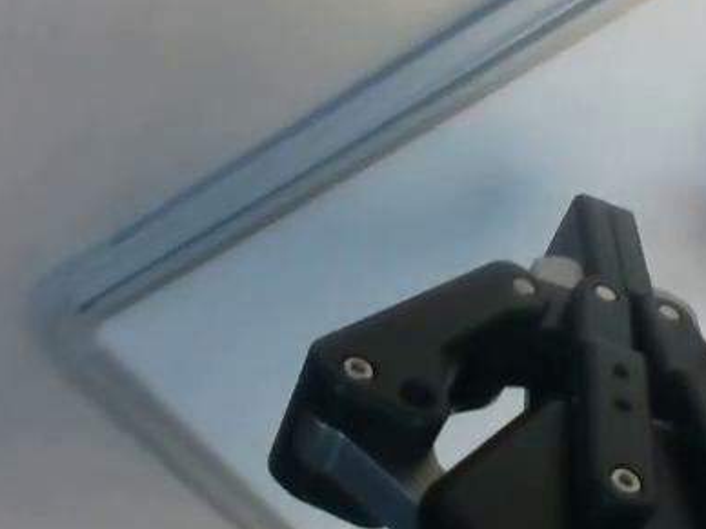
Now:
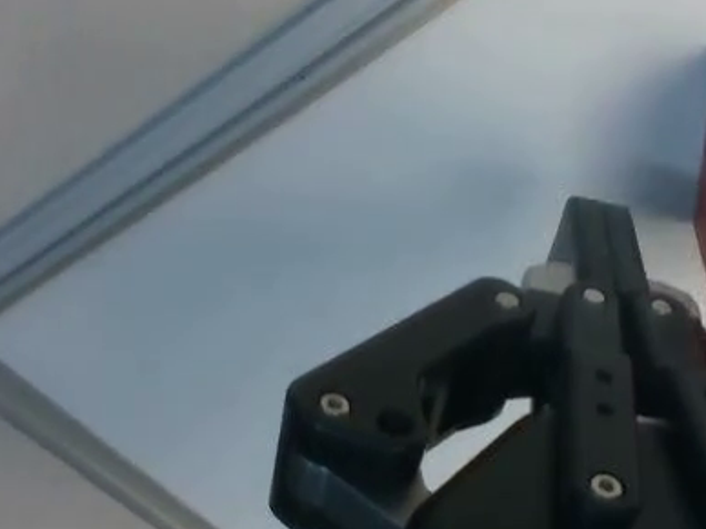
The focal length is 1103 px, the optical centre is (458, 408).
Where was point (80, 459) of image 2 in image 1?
[175, 455]
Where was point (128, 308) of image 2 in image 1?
[242, 309]
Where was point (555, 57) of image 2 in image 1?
[675, 90]
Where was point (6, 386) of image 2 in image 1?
[115, 380]
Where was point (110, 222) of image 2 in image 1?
[237, 226]
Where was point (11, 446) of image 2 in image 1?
[110, 439]
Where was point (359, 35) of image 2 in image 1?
[494, 61]
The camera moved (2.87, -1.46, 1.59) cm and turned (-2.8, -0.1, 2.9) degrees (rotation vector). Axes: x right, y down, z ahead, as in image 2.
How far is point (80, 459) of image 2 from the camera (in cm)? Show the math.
Match in image 1: (175, 455)
Lens distortion: small
With the camera's turn undone = (175, 455) rotated by (2.8, 0.1, -2.9) degrees = (179, 415)
Parallax in x = 179 − 80 = 99 px
Pixels from centre = 179 − 458 = -279 px
Depth = (focal length × move right − pixels from centre × move ahead) / parallax = (1103 × 2.87 − (-279) × 1.59) / 99 = (3165.61 − (-443.61)) / 99 = 3609.22 / 99 = 36.5 cm
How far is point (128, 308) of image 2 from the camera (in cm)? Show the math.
Match in image 1: (242, 309)
Lens distortion: small
With the camera's turn undone = (242, 309) rotated by (2.8, 0.1, -2.9) degrees = (237, 266)
Parallax in x = 237 − 128 = 109 px
Pixels from centre = 237 − 458 = -221 px
Depth = (focal length × move right − pixels from centre × move ahead) / parallax = (1103 × 2.87 − (-221) × 1.59) / 109 = (3165.61 − (-351.39)) / 109 = 3517 / 109 = 32.3 cm
